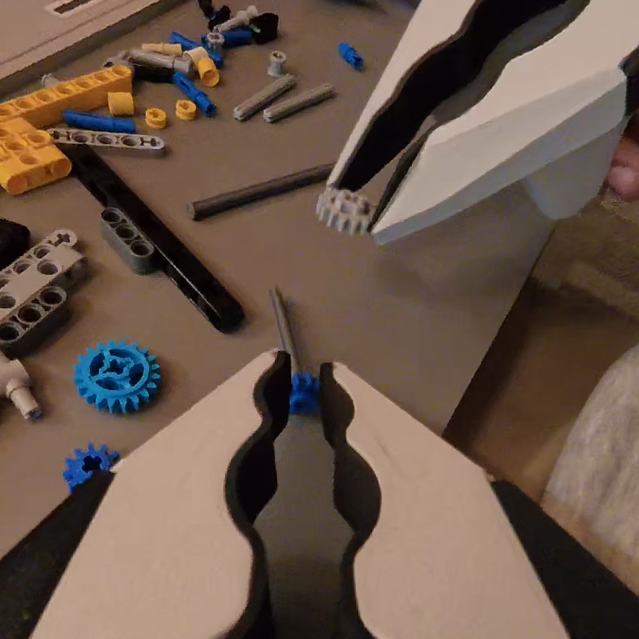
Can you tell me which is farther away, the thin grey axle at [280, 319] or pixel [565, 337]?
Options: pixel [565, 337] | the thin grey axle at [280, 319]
pixel [565, 337]
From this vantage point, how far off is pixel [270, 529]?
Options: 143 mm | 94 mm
143 mm
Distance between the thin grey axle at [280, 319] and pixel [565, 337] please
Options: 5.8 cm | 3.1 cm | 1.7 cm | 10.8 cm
10.8 cm
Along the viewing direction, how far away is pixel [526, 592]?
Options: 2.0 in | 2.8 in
2.8 in
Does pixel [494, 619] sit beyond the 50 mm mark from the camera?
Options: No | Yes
Yes
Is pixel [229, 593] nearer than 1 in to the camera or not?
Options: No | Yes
No
